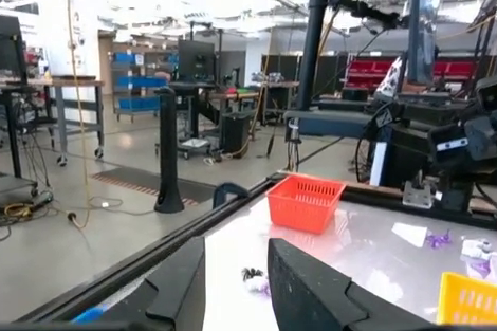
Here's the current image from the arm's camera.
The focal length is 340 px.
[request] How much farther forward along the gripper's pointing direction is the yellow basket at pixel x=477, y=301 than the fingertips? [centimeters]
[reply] 20.1
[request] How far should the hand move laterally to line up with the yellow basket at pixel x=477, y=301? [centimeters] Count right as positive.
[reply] +27.4
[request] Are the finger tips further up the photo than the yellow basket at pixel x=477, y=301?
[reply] yes
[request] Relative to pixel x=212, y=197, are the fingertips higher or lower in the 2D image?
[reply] lower
